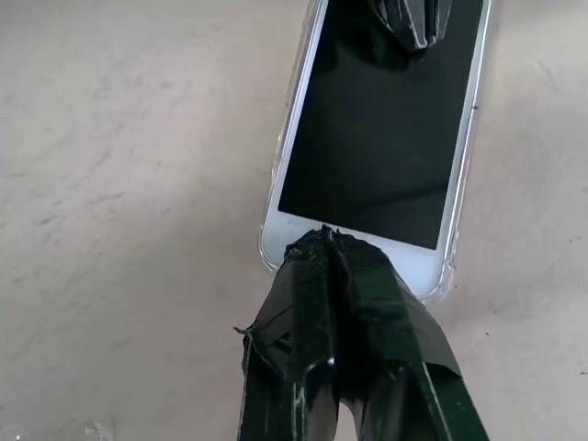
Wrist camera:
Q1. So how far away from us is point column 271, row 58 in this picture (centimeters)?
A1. Roughly 11.5 cm from the viewpoint.

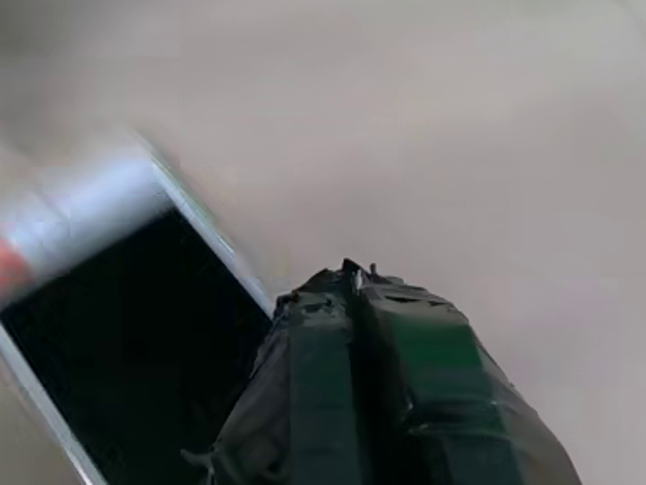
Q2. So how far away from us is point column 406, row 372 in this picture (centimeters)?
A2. Roughly 6.7 cm from the viewpoint.

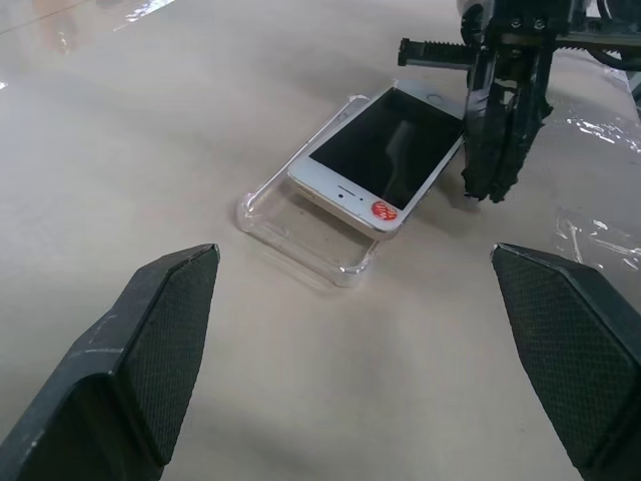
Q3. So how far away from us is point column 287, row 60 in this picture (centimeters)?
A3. Roughly 24.3 cm from the viewpoint.

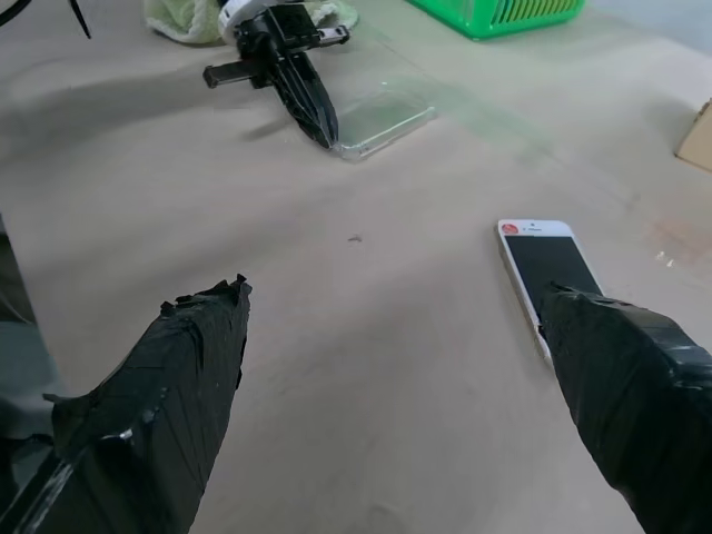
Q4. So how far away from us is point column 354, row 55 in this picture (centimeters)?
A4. Roughly 46.1 cm from the viewpoint.

